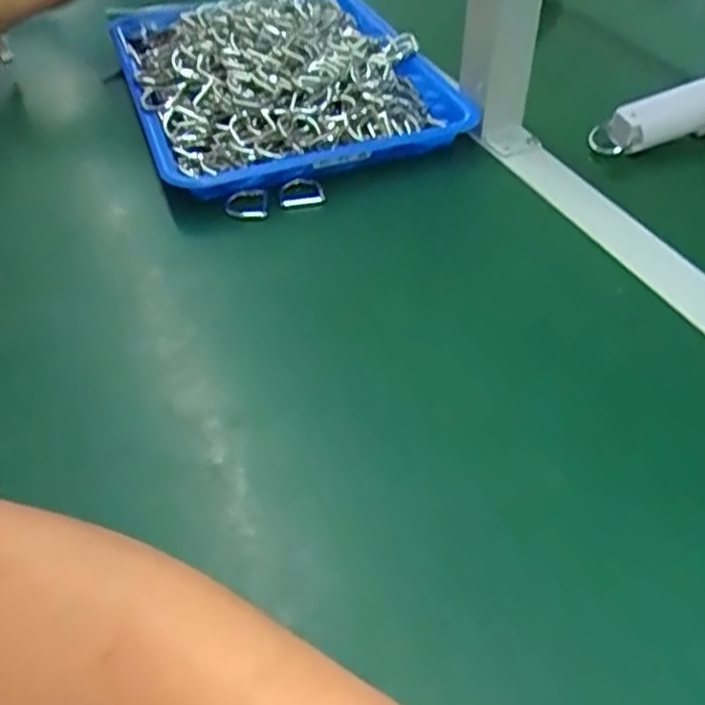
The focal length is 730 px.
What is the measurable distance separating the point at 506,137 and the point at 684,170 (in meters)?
0.177

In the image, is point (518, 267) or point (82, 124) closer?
point (518, 267)

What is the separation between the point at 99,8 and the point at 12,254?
0.495 m

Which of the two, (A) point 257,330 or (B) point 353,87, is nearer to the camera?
(A) point 257,330

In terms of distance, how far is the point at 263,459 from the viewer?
36.9 centimetres

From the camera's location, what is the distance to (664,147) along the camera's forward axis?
1.949ft

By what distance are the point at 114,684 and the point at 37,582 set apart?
0.140 ft

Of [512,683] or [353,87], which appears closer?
[512,683]

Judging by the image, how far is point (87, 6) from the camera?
64.7 cm

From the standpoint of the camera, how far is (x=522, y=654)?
38.4 centimetres

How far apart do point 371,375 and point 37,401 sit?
200 millimetres

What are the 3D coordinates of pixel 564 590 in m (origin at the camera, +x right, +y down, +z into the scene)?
(0.113, 0.126, 0.391)

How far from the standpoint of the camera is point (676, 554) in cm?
39.2

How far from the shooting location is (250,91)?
556mm

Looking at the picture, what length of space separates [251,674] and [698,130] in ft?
1.840

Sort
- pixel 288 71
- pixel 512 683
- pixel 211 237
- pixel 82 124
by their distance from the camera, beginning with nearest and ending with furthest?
pixel 512 683 → pixel 211 237 → pixel 288 71 → pixel 82 124

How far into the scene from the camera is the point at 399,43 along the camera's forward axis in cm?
62.7

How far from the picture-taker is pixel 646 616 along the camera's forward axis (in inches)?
15.36

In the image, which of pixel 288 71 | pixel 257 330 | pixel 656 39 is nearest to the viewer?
pixel 257 330

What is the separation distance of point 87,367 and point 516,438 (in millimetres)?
254

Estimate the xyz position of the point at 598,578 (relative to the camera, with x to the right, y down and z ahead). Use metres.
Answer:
(0.131, 0.120, 0.391)

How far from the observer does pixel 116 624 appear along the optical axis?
241 mm

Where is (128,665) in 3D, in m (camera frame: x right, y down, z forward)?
(-0.071, 0.099, 0.233)
